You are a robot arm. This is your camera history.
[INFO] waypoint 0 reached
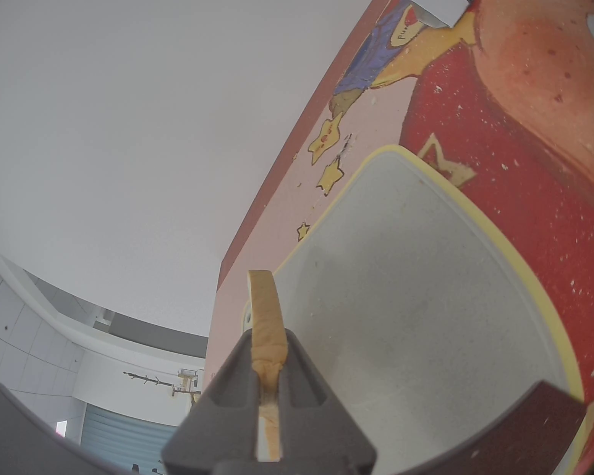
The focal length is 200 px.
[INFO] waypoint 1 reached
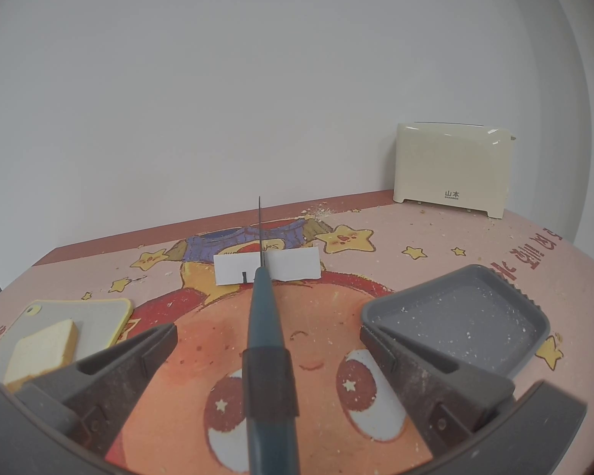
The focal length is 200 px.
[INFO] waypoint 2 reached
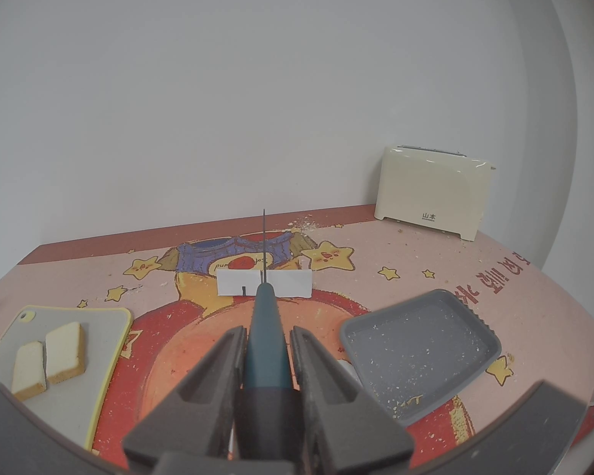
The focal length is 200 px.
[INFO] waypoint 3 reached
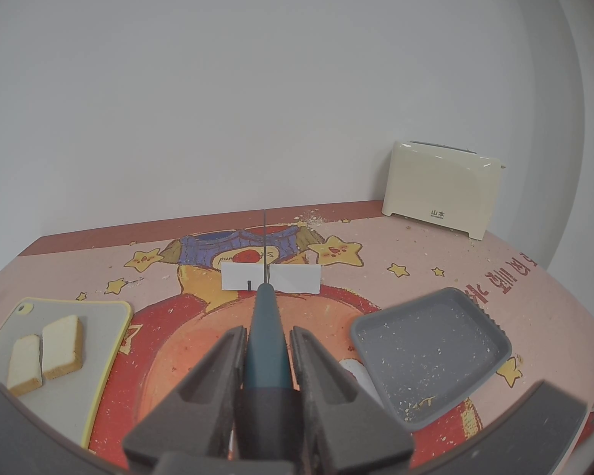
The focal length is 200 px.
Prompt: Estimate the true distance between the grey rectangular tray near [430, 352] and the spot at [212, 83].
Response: around 50.7cm

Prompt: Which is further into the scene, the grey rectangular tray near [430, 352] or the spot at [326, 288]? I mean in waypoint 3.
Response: the spot at [326, 288]

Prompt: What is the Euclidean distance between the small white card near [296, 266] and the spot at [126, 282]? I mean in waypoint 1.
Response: around 23.7cm

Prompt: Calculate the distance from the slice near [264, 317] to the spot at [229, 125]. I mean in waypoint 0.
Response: around 36.6cm

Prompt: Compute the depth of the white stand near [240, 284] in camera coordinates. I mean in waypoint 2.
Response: around 22.8cm

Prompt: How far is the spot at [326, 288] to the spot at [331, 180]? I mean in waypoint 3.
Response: around 29.3cm

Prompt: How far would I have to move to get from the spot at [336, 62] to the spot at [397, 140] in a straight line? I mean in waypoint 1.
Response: around 20.9cm

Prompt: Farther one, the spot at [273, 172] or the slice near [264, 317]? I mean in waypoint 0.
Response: the spot at [273, 172]

